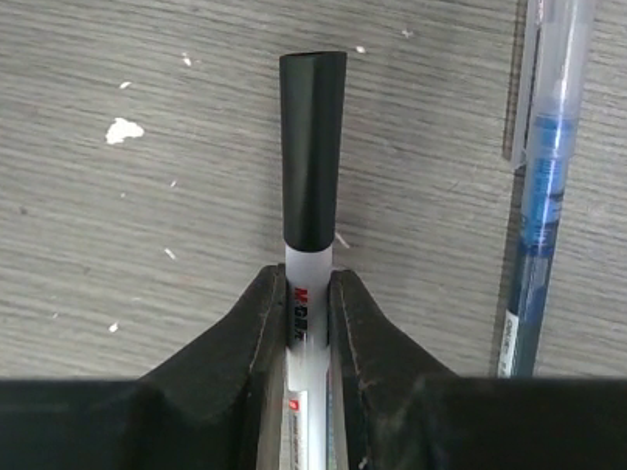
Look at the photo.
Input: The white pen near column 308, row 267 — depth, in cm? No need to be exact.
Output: Around 13 cm.
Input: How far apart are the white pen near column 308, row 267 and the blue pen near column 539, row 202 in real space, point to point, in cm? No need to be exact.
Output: Around 6 cm.
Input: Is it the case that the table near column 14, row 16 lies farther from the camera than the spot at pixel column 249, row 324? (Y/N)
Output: Y.
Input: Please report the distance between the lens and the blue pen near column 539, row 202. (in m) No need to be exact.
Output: Around 0.15 m.
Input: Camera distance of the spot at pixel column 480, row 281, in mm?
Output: Around 171 mm.
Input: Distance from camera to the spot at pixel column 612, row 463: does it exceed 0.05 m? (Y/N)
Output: N.
